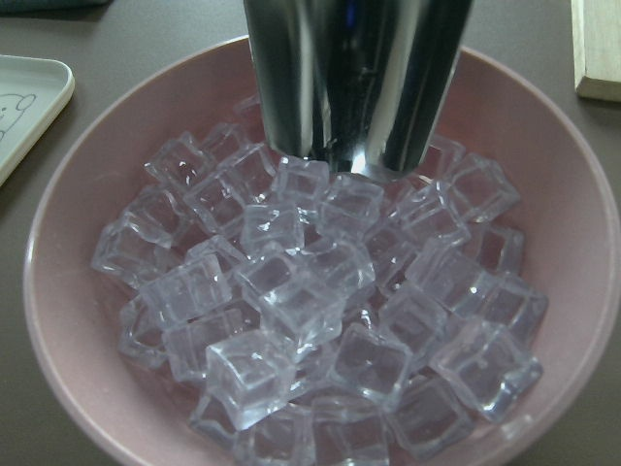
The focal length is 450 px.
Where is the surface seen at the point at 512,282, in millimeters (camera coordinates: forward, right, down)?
(180, 81, 19)

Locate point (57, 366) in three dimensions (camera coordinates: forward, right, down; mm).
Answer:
(154, -87, 45)

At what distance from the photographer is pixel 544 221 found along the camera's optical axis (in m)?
0.19

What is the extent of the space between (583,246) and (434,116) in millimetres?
83

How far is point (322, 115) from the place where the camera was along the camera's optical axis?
12.7cm

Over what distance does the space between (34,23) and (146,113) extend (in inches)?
11.55

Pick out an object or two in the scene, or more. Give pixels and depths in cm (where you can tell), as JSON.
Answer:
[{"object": "scoop", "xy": [354, 79], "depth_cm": 11.7}, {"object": "ice", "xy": [310, 321]}]

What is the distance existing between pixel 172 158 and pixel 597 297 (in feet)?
0.65

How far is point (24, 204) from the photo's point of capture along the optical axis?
0.988 feet

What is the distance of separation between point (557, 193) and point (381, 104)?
0.10 metres

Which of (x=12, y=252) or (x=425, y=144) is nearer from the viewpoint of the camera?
(x=425, y=144)

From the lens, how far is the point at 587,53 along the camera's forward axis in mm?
306

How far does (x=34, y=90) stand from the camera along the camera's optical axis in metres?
0.36

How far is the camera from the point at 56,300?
18.7 centimetres

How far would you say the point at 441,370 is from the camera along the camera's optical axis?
6.32 inches

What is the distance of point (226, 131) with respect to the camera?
24.6cm

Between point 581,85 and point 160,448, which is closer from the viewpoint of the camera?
point 160,448

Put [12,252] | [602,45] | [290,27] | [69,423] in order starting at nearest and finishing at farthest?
1. [290,27]
2. [69,423]
3. [12,252]
4. [602,45]
